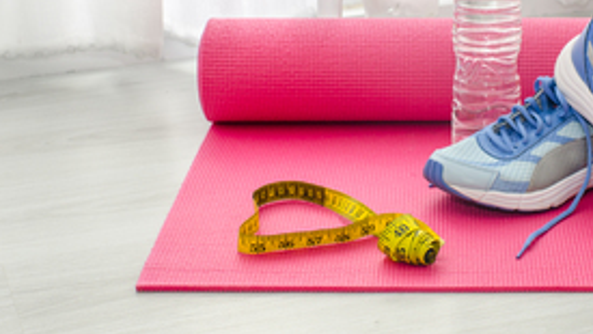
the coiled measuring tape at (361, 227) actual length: 0.17 m.
